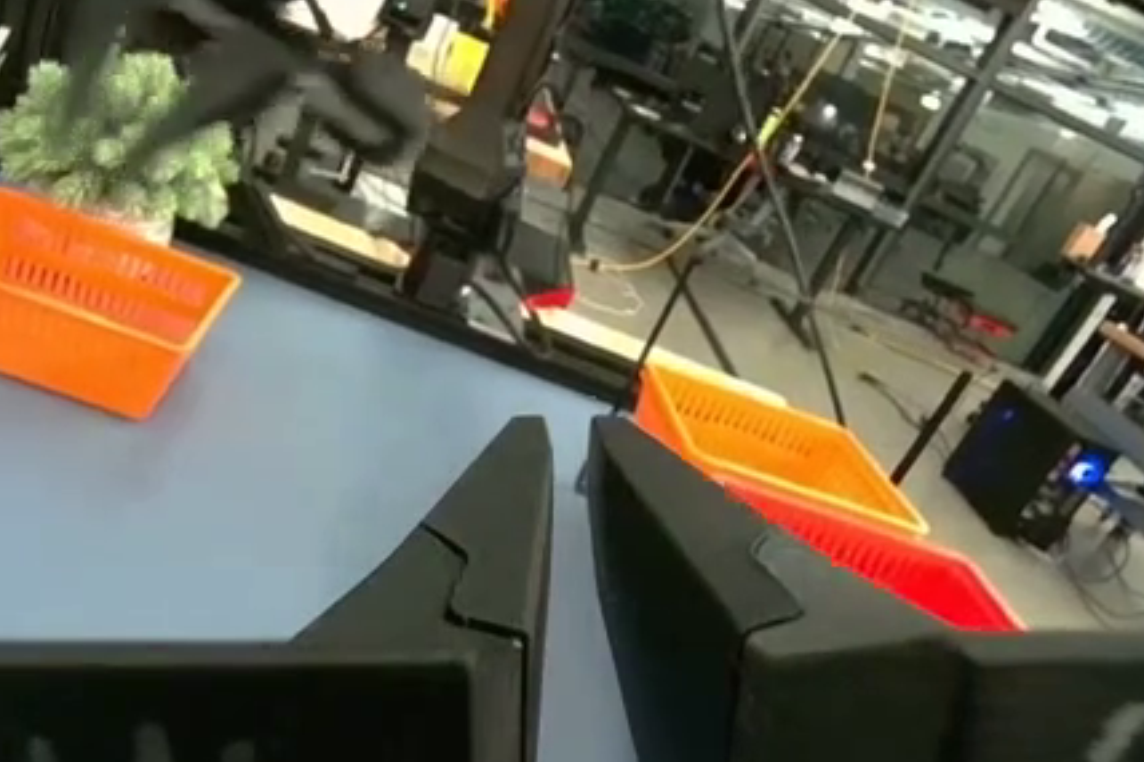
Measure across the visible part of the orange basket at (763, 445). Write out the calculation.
Physical size ≈ 16.6 cm
Edge pixels: (637, 403), (905, 497)
Size in pixels = √((905 − 637)² + (497 − 403)²) = 284 px
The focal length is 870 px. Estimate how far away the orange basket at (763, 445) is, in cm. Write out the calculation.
Depth = focal length × physical size ÷ size in pixels = 870 × 16.6 ÷ 284 = 50.9 cm
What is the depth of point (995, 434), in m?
3.246
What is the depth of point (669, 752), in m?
0.075
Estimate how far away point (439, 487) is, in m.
0.513
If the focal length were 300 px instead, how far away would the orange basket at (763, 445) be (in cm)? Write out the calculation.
Depth = focal length × physical size ÷ size in pixels = 300 × 16.6 ÷ 284 = 17.5 cm
